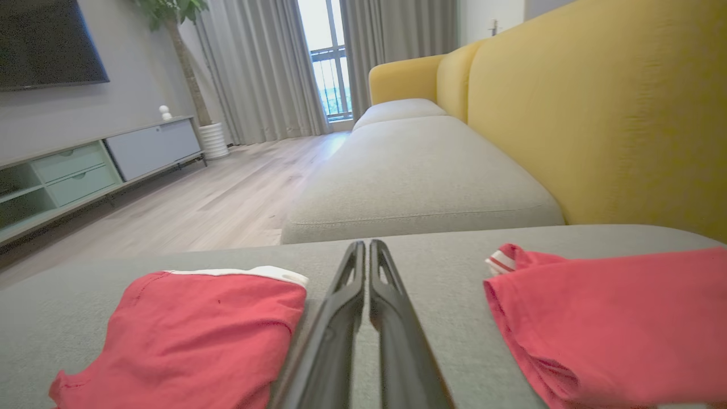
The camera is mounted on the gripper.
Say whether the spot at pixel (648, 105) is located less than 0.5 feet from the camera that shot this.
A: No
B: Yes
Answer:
A
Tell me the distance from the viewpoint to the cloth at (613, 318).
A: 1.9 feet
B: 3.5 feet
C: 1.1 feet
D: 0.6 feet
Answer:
D
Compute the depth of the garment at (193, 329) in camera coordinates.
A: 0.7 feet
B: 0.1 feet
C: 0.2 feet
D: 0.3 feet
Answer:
A
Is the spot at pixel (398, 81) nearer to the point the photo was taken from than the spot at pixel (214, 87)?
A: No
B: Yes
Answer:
B
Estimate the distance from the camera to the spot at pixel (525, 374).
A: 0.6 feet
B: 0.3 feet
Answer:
A
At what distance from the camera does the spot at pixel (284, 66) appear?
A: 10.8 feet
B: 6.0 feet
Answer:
A
